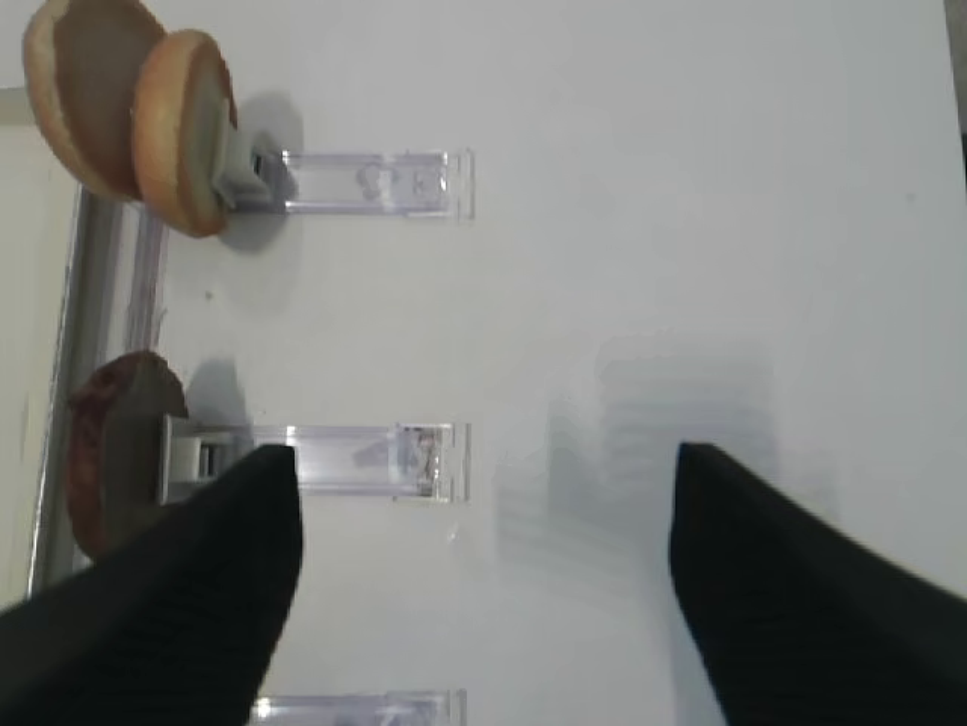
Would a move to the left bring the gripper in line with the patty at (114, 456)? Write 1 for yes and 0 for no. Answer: 1
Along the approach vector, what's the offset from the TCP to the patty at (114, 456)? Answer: approximately 6.0 in
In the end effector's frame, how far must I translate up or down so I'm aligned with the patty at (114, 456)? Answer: down by 3.2 in
